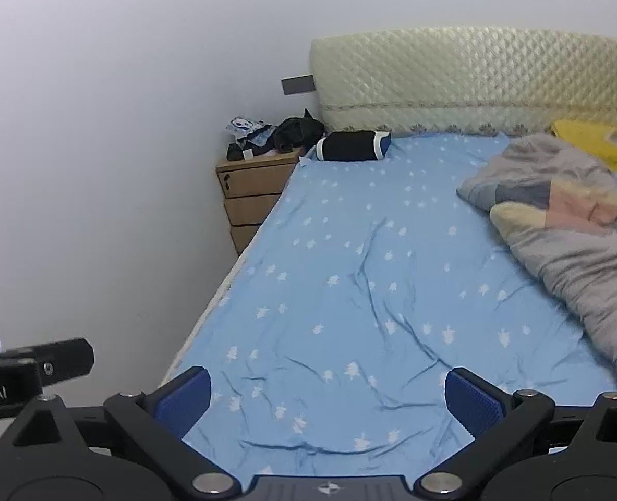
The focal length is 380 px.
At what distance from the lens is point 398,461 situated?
1.758 ft

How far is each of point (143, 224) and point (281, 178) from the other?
656mm

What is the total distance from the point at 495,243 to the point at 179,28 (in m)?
1.460

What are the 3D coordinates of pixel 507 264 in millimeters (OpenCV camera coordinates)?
(482, 29, 867)

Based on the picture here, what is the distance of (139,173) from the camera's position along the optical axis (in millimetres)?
1300

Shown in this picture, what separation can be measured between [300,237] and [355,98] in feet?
2.985

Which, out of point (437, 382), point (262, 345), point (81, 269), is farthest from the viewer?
point (81, 269)

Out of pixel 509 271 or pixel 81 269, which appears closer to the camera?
pixel 509 271

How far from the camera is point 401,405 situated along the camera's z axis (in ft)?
2.038

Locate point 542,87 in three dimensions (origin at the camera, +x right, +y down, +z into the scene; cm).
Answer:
(101.9, -74.6, 140.2)

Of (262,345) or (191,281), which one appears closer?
(262,345)

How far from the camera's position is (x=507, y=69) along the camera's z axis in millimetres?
1429

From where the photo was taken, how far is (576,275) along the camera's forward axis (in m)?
0.663

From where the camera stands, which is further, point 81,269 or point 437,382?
point 81,269

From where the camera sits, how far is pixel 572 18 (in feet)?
4.049

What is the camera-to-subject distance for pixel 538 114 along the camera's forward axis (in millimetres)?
1470

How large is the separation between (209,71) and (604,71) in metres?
1.809

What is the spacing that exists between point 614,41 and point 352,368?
70.25 inches

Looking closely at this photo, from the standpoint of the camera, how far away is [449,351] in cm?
69.6

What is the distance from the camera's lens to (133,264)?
4.223ft

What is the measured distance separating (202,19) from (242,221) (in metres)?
1.008

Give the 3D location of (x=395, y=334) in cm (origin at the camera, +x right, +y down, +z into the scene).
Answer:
(17.6, 16.9, 76.7)

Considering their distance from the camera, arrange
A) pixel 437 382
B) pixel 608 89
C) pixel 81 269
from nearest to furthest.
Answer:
pixel 437 382
pixel 81 269
pixel 608 89
